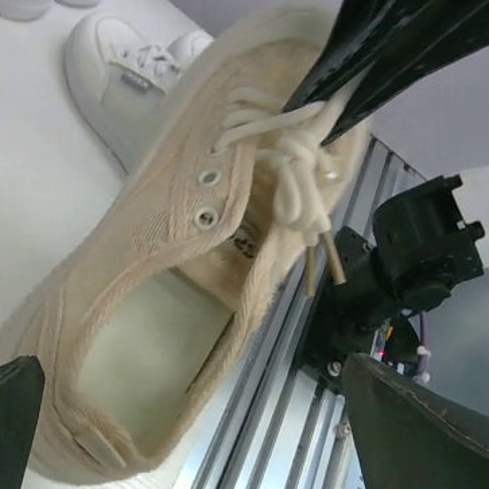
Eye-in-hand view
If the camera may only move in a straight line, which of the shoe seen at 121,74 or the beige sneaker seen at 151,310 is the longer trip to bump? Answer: The shoe
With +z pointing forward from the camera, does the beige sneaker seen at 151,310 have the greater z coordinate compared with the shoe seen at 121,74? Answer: No
